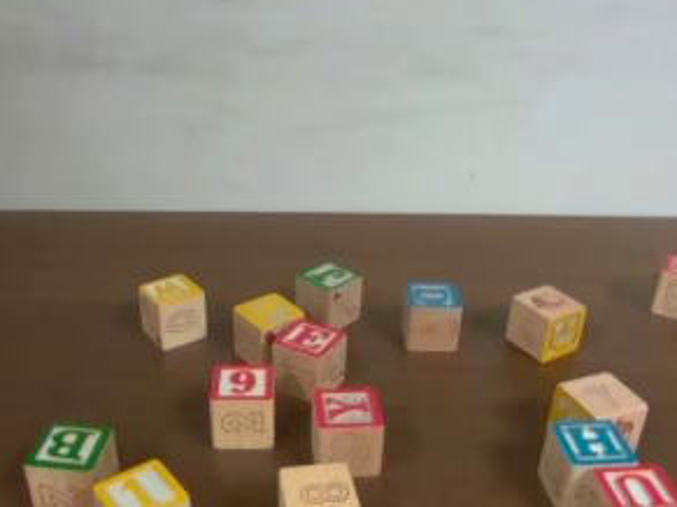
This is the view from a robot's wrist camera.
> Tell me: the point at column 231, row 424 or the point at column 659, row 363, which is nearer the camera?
The point at column 231, row 424
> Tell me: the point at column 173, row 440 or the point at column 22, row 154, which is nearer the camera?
The point at column 173, row 440
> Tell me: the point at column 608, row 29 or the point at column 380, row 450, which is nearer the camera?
The point at column 380, row 450
